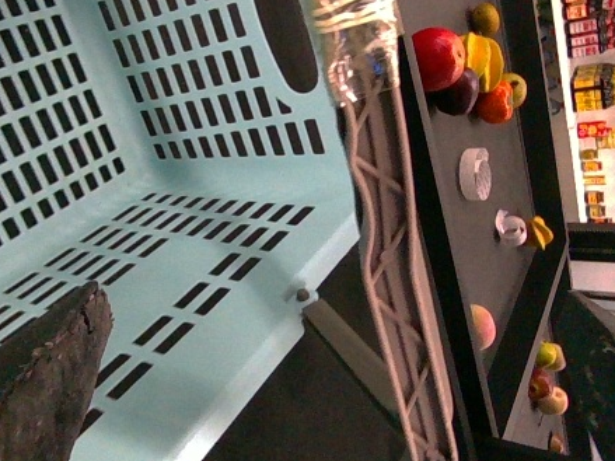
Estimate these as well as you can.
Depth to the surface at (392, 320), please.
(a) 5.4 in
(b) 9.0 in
a
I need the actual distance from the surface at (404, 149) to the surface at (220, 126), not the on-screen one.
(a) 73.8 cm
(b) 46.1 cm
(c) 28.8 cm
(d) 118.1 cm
c
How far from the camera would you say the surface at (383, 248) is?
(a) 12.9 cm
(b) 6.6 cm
a
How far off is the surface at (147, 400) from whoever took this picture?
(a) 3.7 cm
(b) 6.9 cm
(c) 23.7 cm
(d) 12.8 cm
c
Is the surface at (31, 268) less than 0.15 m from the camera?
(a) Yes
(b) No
b
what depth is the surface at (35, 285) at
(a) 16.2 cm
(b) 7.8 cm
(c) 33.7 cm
c
